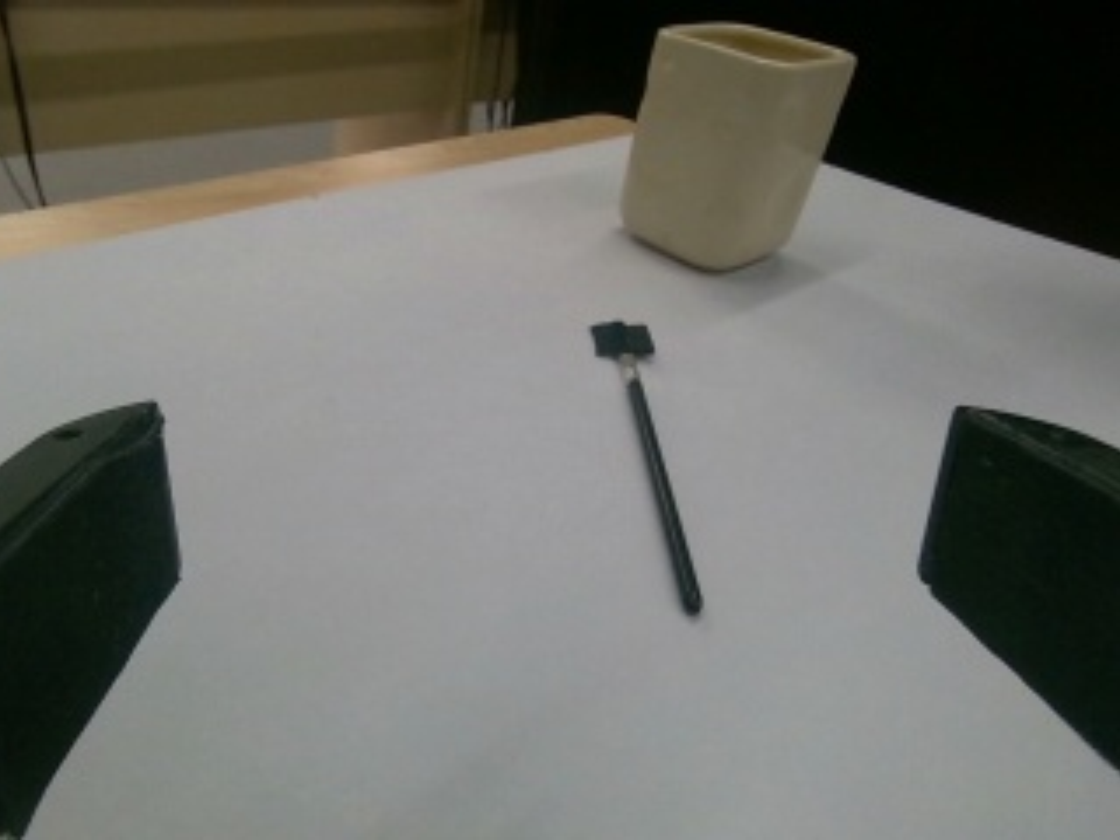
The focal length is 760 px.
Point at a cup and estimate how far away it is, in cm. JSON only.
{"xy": [743, 92], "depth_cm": 35.6}
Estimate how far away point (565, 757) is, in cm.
18.3
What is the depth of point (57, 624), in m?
0.07
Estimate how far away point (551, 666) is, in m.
0.20
